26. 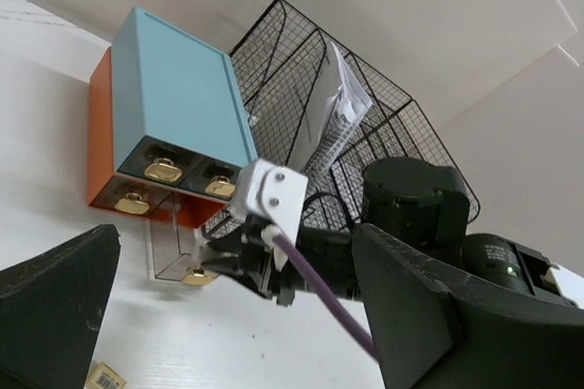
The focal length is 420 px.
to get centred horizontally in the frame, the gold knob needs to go right.
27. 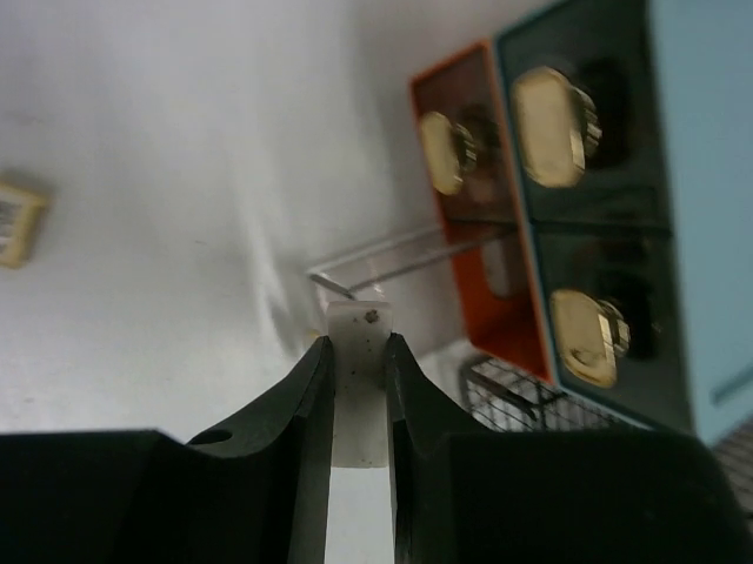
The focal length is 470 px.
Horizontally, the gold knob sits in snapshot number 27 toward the right.
